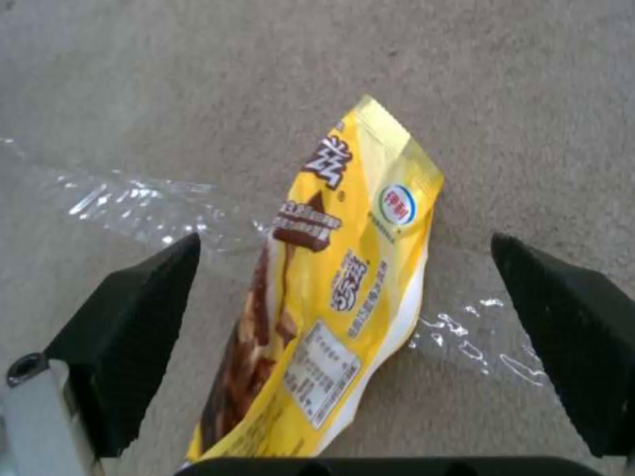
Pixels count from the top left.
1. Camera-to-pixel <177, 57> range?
Approximately 266 millimeters.
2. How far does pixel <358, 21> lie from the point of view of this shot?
The camera is 238 millimeters from pixel <358, 21>.
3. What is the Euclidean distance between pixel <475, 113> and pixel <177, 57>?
Best guess: 224 millimeters.
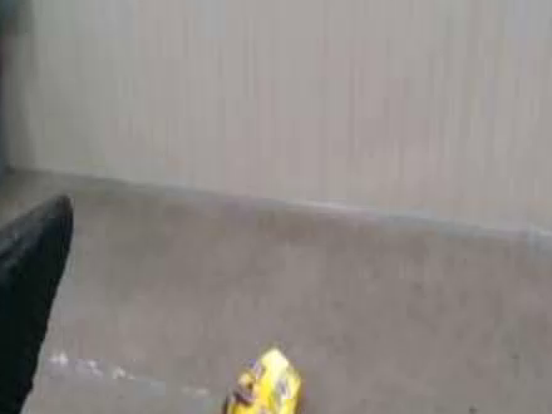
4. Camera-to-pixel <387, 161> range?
Approximately 1093 millimeters.
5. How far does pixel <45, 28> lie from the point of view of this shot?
The camera is 1190 millimeters from pixel <45, 28>.
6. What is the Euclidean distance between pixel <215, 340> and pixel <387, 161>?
Best guess: 417 millimeters.
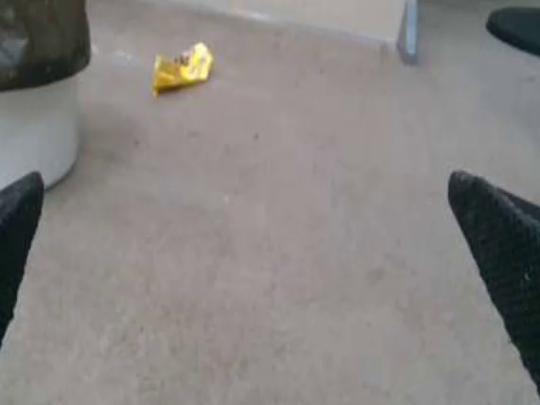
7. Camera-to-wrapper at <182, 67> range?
Approximately 1084 millimeters.
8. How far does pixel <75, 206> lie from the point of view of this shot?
The camera is 685 millimeters from pixel <75, 206>.
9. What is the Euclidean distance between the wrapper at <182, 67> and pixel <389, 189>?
Best guess: 528 millimeters.
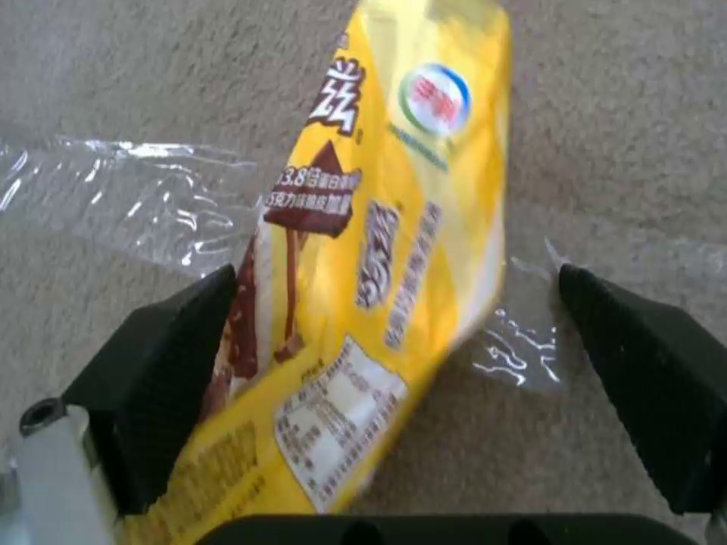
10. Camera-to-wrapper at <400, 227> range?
Approximately 109 millimeters.
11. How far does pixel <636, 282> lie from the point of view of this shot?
The camera is 113 millimeters from pixel <636, 282>.
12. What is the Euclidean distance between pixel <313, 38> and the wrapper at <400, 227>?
Best guess: 84 millimeters.
